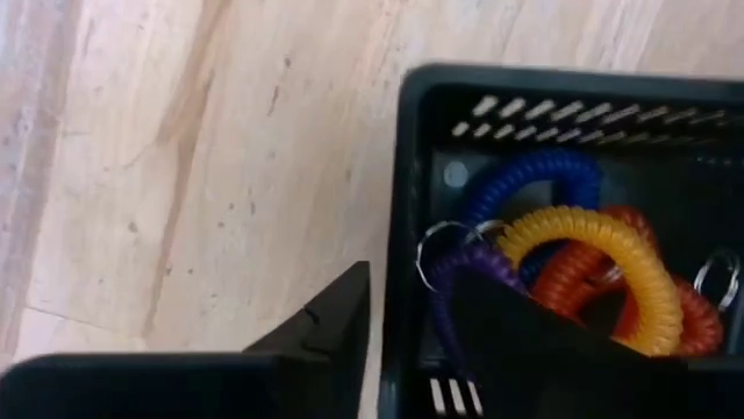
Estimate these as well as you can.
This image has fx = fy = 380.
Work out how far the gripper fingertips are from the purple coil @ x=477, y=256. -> About 2.3 centimeters.
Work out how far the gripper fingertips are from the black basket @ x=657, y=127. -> About 7.6 centimeters.
